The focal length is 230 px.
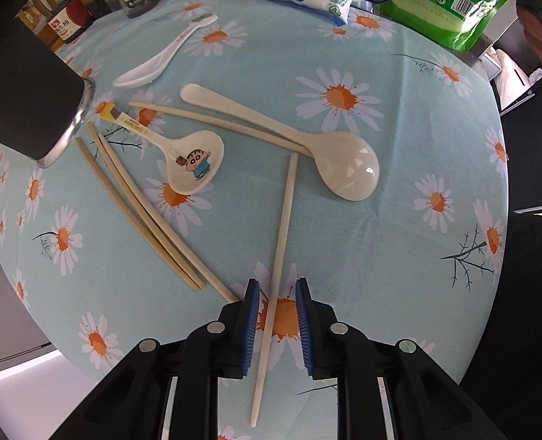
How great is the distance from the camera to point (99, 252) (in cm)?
13.8

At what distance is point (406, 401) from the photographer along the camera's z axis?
0.04m

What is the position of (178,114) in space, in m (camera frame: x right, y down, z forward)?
(-0.070, -0.080, 0.146)

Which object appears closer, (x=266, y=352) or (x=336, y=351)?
(x=336, y=351)

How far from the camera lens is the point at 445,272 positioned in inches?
4.90

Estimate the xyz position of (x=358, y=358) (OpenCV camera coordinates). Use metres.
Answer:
(0.027, 0.044, 0.057)

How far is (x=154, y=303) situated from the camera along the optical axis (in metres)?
0.13

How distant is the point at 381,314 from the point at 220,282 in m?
0.10

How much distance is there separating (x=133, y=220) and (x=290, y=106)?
0.14 meters

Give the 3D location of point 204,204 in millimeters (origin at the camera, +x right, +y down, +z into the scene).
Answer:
(-42, -10, 138)

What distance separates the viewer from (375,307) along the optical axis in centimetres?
12.5

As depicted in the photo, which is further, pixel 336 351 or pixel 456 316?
pixel 456 316

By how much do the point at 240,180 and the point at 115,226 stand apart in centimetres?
10.1

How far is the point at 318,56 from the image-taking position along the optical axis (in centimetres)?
15.0

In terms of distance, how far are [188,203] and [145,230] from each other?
0.04m

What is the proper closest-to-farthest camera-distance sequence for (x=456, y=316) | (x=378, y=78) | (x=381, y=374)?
(x=381, y=374) → (x=456, y=316) → (x=378, y=78)

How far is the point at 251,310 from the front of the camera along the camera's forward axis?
0.306 ft

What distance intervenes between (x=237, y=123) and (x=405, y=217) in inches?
5.09

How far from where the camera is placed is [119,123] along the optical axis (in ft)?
0.46

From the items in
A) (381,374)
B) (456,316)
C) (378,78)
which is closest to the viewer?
(381,374)

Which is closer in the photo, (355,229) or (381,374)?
(381,374)

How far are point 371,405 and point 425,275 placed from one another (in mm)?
118

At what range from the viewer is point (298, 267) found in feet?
0.43
